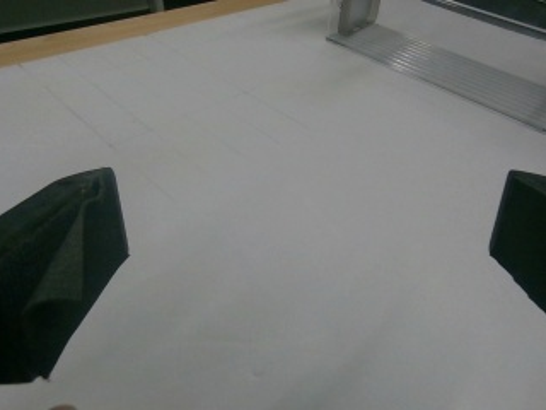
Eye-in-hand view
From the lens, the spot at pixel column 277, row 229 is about 21.0cm away.
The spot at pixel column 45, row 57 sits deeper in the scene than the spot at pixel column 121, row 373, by 21.5cm.
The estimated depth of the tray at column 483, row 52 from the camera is 38.8cm.
